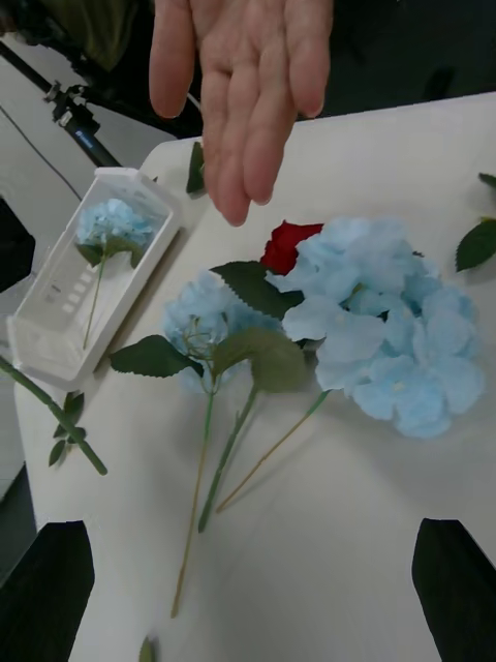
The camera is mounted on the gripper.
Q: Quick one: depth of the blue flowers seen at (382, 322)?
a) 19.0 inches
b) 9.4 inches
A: b)
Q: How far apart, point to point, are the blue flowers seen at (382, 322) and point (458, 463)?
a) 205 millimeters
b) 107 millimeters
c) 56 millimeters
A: b)
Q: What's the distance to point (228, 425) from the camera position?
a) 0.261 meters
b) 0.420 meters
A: b)
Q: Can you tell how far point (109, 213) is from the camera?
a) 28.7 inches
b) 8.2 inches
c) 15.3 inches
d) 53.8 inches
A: a)
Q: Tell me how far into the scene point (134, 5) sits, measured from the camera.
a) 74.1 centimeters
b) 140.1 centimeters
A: b)
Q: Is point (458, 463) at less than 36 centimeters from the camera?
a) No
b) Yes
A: b)
